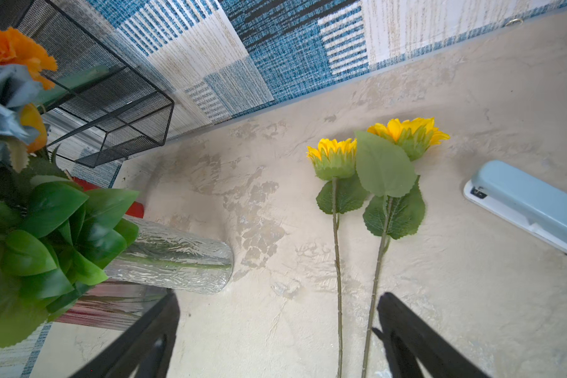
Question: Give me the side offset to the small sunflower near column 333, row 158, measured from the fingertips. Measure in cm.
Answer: 7.4 cm to the right to line up with the small sunflower near column 333, row 158.

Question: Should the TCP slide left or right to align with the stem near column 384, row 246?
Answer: I'm going with right.

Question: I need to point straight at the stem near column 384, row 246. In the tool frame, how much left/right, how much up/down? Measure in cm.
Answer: In the gripper's own frame, pointing the fingers straight at the stem near column 384, row 246 calls for a shift of 13.2 cm to the right and 9.5 cm down.

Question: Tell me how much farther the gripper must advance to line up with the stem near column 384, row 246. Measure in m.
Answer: The stem near column 384, row 246: 0.149 m.

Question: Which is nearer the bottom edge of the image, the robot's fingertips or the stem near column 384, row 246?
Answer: The robot's fingertips are closer to the bottom edge than the stem near column 384, row 246.

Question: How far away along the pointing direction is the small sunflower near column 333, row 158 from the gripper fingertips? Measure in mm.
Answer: Around 218 mm forward.

